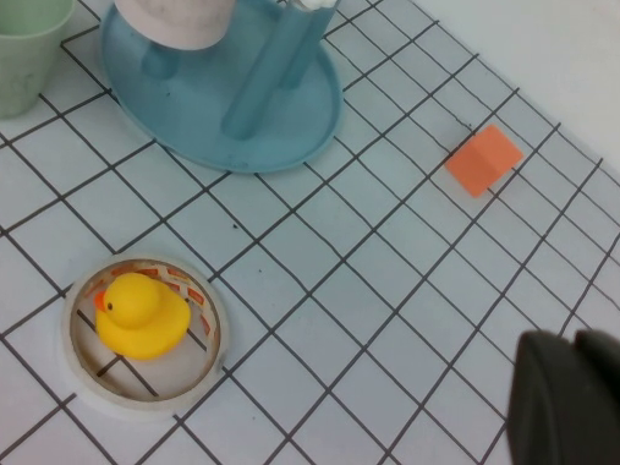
Quick one: the orange cube or the duck, which is farther out from the camera?

orange cube

What does the orange cube measure across in centimetres?

5.0

